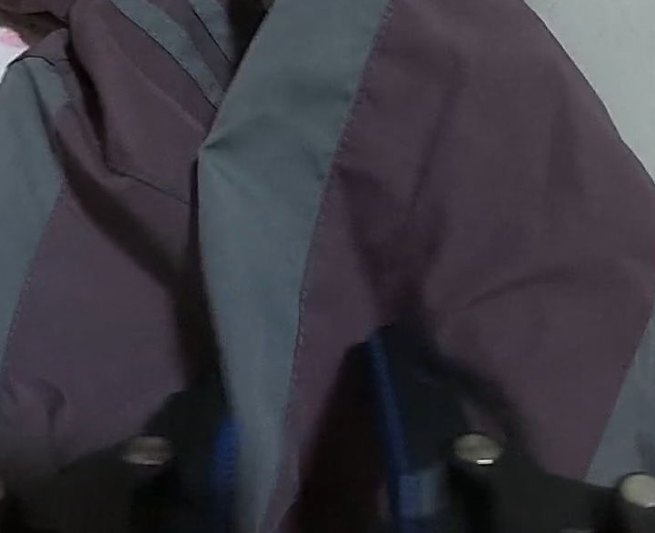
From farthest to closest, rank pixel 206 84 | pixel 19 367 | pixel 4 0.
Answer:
pixel 4 0 → pixel 206 84 → pixel 19 367

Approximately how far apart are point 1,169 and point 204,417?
0.282ft

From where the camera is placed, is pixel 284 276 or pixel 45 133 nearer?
pixel 284 276

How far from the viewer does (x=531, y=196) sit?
0.115m

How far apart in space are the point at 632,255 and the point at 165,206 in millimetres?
110

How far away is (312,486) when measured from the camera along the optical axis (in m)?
0.107

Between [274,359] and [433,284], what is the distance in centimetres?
3.5

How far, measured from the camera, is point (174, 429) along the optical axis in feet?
0.291

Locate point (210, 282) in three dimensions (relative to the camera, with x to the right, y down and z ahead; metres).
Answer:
(-0.022, 0.003, 0.104)

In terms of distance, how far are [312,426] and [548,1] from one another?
1.042 metres

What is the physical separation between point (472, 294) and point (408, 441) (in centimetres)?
3.9

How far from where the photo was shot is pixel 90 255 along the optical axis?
124 mm

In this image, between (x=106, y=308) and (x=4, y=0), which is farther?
(x=4, y=0)

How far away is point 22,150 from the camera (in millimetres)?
130

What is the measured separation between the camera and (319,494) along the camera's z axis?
0.349 feet

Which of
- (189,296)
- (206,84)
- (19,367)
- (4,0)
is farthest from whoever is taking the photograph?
(4,0)

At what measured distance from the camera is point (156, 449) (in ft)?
0.260

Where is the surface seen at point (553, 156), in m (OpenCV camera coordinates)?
(0.051, -0.023, 0.117)

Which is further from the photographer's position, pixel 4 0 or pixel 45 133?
pixel 4 0

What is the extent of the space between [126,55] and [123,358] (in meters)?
0.082

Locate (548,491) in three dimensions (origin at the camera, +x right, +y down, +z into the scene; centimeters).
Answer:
(3.1, 3.2, 7.0)

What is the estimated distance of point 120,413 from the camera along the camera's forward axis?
108 mm

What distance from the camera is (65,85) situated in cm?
14.1
